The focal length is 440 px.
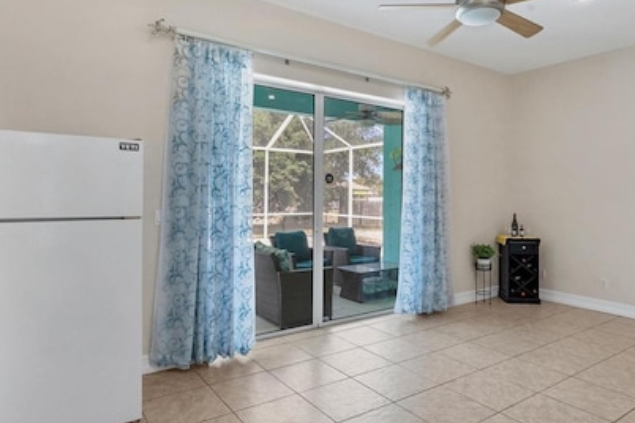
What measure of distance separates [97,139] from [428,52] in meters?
3.80

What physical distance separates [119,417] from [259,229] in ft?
6.23

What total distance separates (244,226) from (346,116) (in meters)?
1.71

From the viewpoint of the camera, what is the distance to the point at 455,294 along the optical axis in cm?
526

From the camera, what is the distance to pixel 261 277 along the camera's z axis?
424 cm

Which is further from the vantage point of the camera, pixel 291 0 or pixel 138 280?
pixel 291 0

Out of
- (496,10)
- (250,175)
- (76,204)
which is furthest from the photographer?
(250,175)

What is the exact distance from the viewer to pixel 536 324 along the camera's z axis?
449 cm

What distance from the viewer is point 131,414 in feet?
8.23

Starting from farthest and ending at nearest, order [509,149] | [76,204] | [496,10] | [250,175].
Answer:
[509,149] → [250,175] → [496,10] → [76,204]

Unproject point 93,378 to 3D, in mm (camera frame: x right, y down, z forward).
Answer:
(-1178, 873, 2388)

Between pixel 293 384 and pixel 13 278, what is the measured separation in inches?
72.4

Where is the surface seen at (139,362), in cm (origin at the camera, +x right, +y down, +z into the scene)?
(-100, 84, 254)

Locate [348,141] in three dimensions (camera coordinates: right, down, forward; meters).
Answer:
(0.32, -0.74, 4.52)

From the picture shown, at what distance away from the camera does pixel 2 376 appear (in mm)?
2154

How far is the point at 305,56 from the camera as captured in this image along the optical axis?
3919 millimetres

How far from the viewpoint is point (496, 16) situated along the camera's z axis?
2.80m

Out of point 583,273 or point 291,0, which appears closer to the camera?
point 291,0

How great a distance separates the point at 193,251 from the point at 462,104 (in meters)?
3.67

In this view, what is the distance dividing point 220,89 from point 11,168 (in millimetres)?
1607

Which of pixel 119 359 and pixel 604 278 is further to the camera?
pixel 604 278

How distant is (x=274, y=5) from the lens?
12.2ft

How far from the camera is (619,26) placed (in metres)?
4.06
